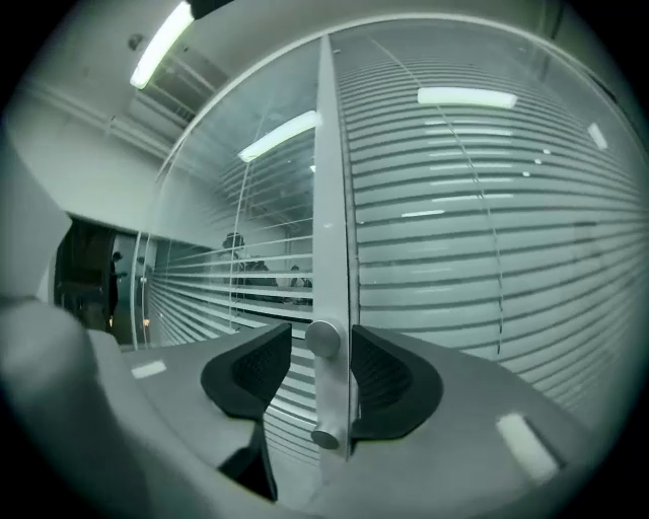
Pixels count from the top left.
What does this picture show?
A fisheye view, tinted green, of an indoor space with glass panels, horizontal blinds, a pale vertical post and two dark gripper fingers in front.

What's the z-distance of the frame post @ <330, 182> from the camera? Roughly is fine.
16cm.

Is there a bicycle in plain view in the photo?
No, there isn't.

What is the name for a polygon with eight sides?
A polygon with eight sides is called an octagon.

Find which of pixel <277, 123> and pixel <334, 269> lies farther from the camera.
Pixel <277, 123>.

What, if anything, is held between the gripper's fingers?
Nothing is clearly held

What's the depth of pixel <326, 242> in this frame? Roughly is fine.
15cm.

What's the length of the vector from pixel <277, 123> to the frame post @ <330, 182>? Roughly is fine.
28cm.

